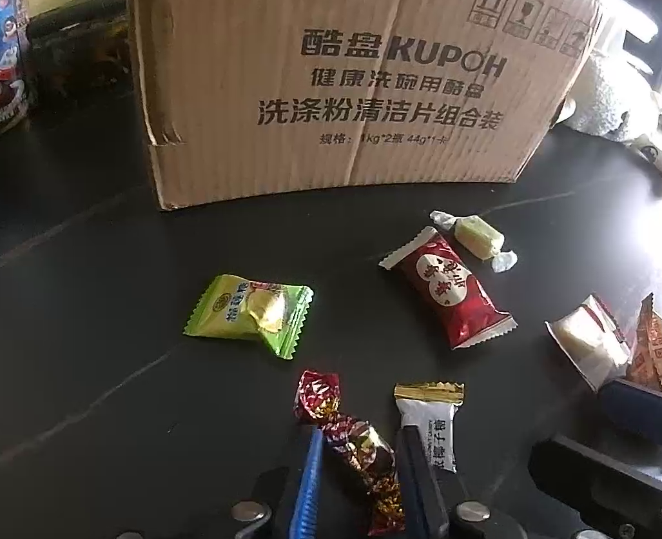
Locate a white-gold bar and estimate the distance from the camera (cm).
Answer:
[431,421], 12.9 cm

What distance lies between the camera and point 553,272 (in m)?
0.207

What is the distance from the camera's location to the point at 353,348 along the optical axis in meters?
0.157

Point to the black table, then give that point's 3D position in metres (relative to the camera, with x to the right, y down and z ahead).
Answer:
(40, 363), at (-0.125, 0.033, 0.133)

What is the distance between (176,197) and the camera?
188 millimetres

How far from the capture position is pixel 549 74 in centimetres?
17.8

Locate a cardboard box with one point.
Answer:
(356, 71)

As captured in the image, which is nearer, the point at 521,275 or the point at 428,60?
the point at 428,60

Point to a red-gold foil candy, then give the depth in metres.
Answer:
(356,452), 0.117 metres

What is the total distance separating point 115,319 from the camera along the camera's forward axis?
0.151m

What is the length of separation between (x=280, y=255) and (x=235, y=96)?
7.6 cm

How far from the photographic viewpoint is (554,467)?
0.087m

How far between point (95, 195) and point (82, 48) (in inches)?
7.24

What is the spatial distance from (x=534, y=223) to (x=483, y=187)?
0.042 metres

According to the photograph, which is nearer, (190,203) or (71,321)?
(71,321)

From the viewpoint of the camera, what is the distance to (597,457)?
7.9 cm

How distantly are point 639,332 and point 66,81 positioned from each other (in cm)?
45.8

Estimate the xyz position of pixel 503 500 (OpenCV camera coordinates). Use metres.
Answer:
(0.065, 0.086, 0.121)

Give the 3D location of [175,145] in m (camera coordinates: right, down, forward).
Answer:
(-0.070, -0.058, 0.164)

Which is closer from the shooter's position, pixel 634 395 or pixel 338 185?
pixel 634 395

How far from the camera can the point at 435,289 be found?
0.164 meters
